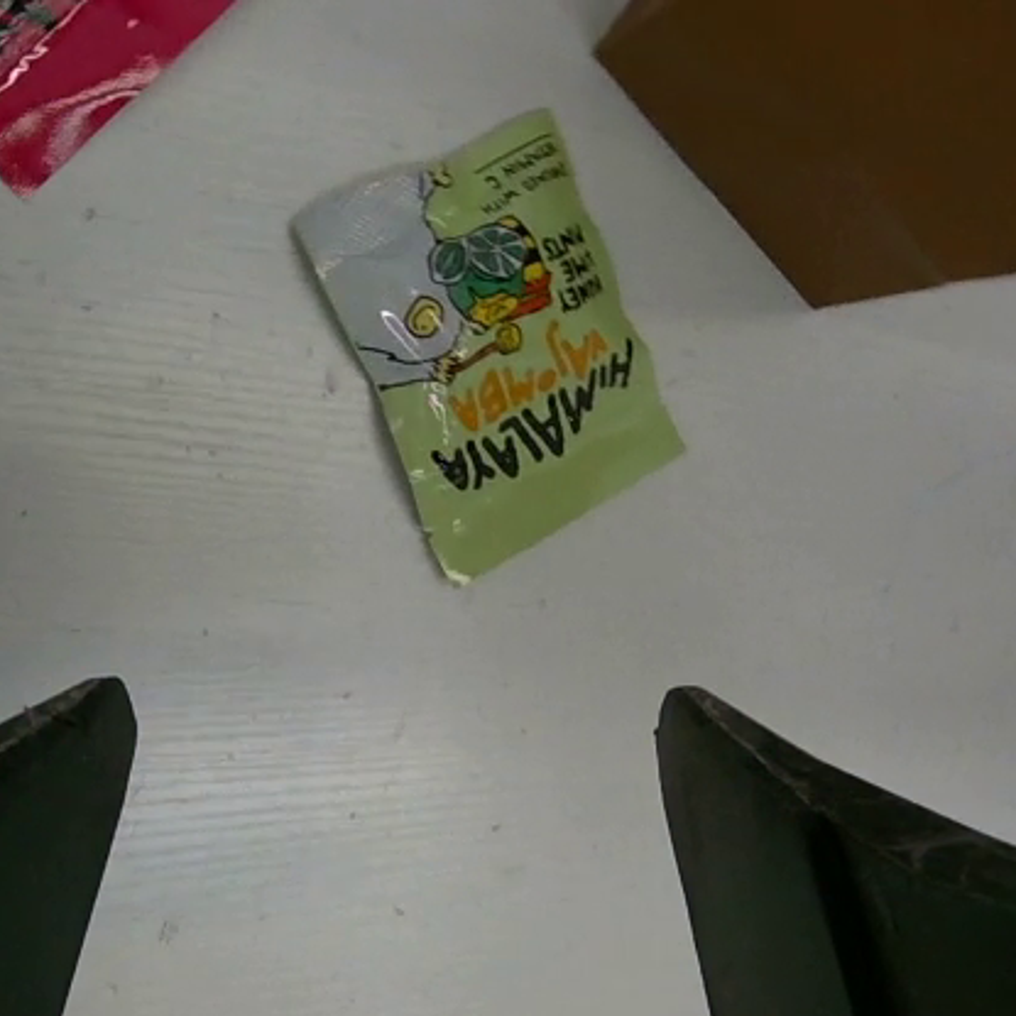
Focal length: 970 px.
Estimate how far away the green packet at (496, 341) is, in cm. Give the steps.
Actual size ≈ 10.5 cm
Edge pixels: (420, 165), (573, 518)
Apparent size = √((573 − 420)² + (518 − 165)²) = 385 px
Distance from the camera = focal length × actual size / apparent size = 970 × 10.5 / 385 = 26.5 cm
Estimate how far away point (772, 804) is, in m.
0.10
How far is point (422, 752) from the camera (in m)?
0.28
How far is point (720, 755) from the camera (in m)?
0.12
